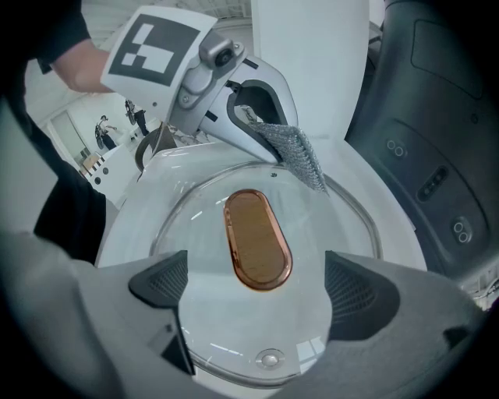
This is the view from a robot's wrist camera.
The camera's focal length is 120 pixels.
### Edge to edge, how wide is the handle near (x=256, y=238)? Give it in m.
around 0.035 meters

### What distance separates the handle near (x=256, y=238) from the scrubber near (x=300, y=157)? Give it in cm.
around 8.9 centimeters

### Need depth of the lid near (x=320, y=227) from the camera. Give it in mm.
around 154 millimeters

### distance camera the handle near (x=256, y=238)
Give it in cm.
around 7.3 centimeters

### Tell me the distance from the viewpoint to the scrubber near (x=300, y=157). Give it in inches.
around 4.4 inches

